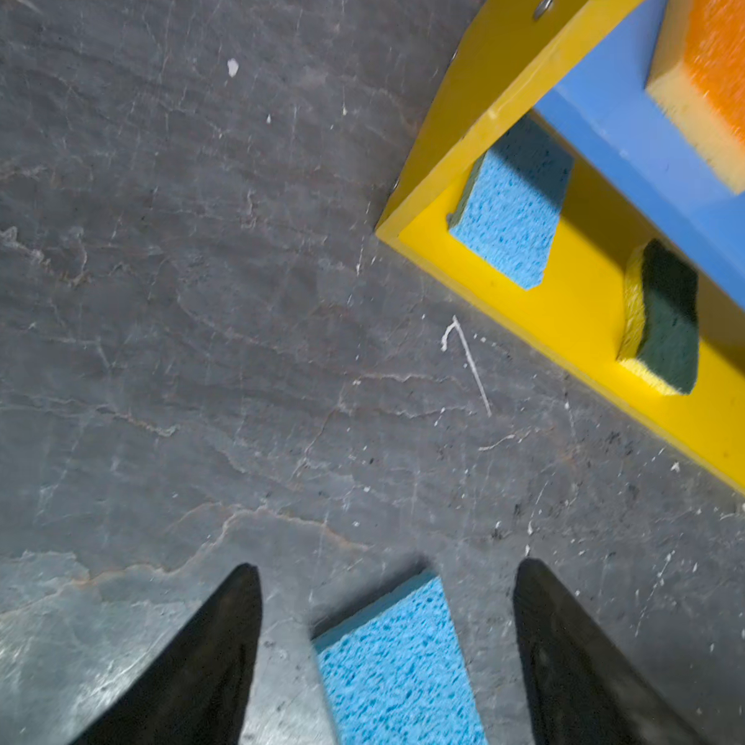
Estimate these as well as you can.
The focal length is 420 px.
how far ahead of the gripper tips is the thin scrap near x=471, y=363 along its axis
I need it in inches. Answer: 7.8 in.
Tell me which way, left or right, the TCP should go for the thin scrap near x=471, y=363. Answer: Right.
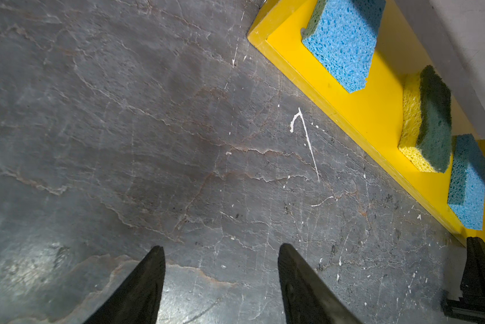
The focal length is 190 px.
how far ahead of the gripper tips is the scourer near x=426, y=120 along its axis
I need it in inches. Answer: 5.8 in.
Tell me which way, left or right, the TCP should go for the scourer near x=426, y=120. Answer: Right.
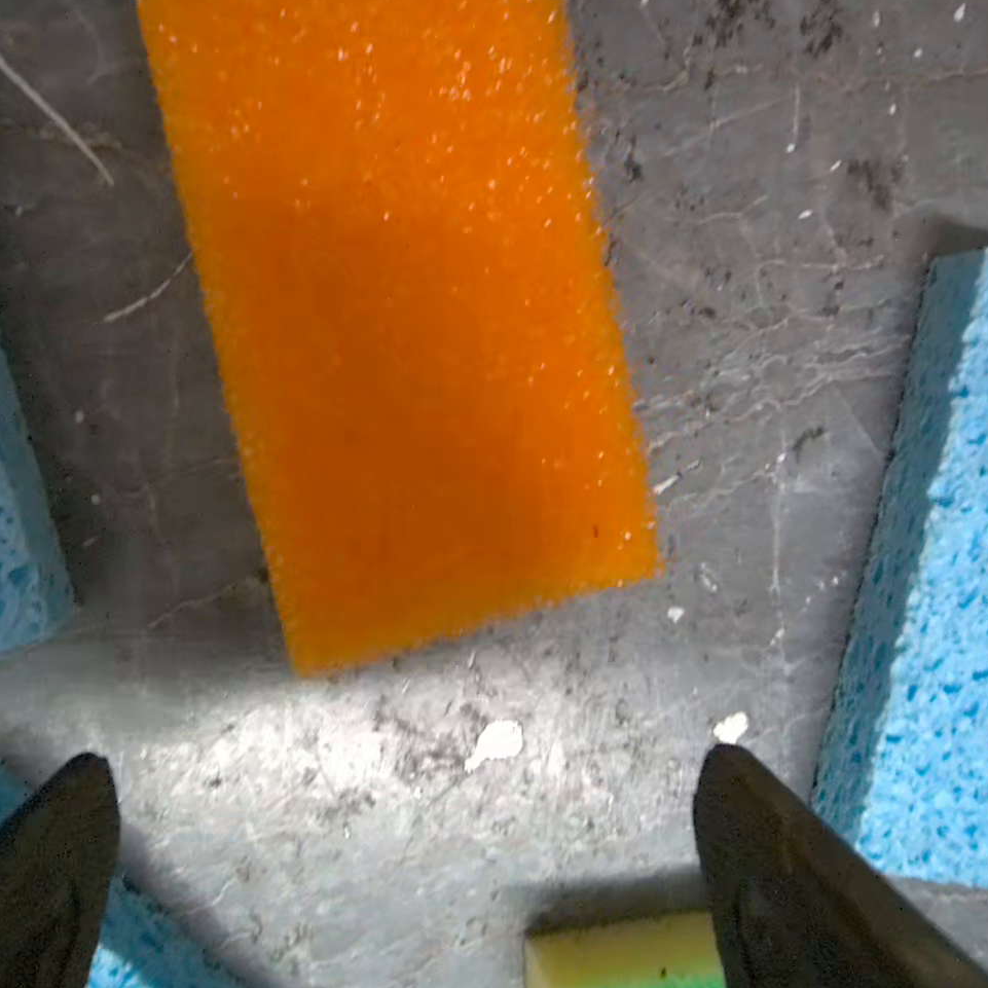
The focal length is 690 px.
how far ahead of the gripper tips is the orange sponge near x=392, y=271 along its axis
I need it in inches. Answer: 2.0 in.
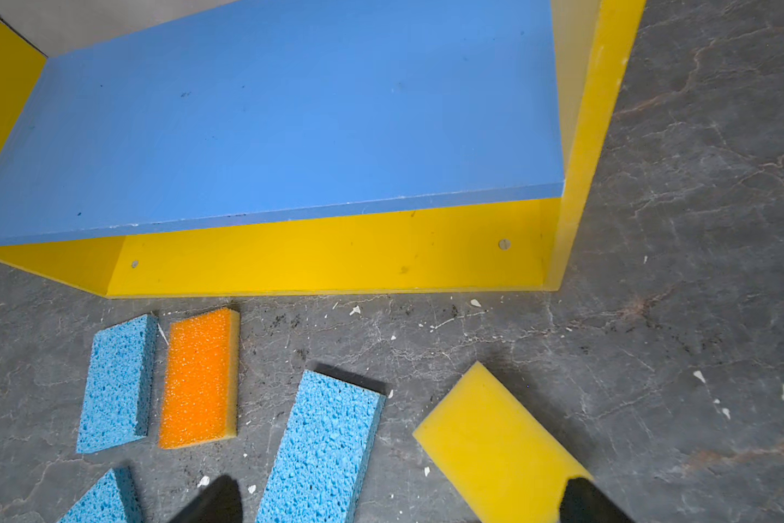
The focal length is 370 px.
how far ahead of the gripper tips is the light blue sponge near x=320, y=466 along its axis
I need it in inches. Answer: 5.5 in.
